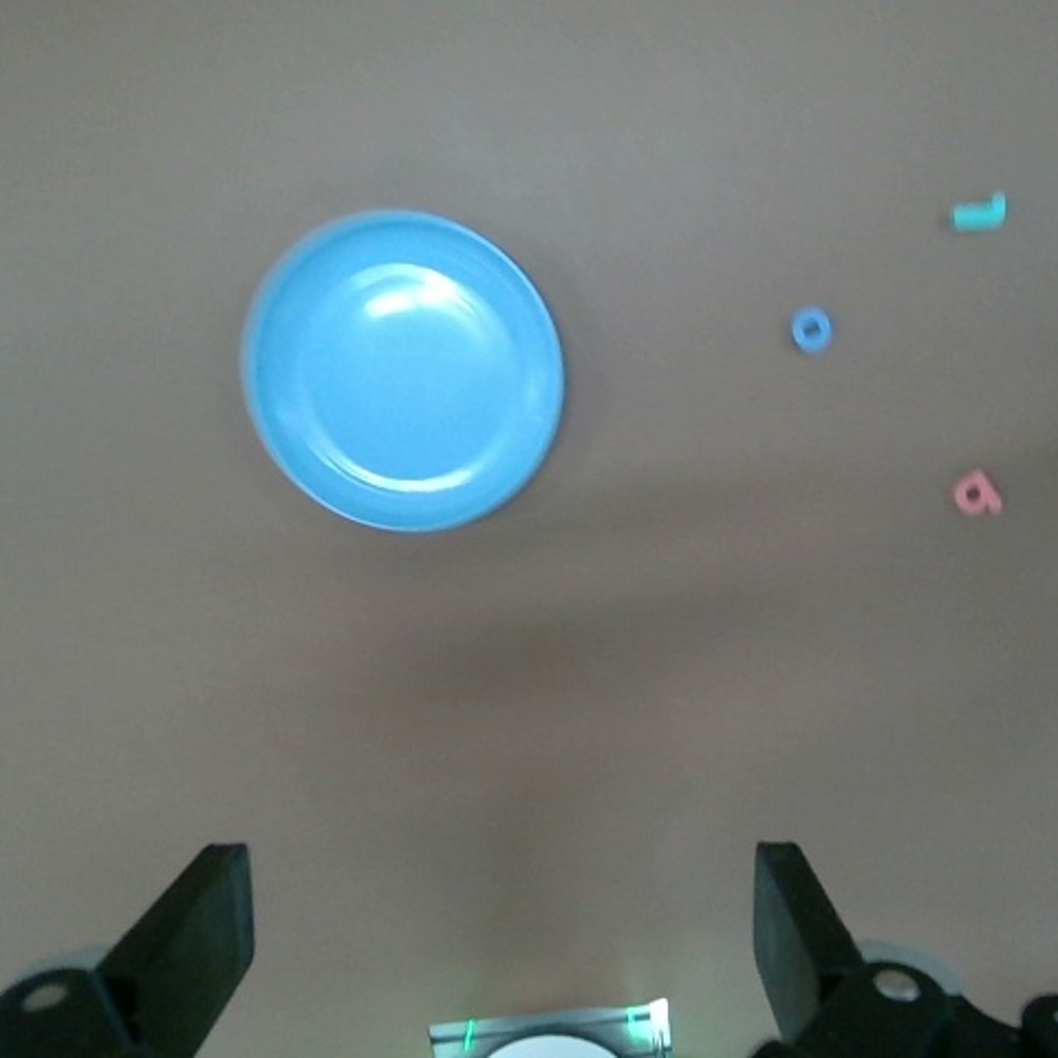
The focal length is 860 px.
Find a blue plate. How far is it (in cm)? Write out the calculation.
Pixel: (404, 369)
Endpoints: (286, 255), (518, 487)
Size in the image = √((518 - 286)² + (487 - 255)²) = 328 px
True size ≈ 20.2 cm
Depth = focal length · true size / size in the image = 860 · 20.2 / 328 = 53.0 cm
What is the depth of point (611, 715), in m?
0.621
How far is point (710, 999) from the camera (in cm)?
68.6
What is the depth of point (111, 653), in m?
0.606
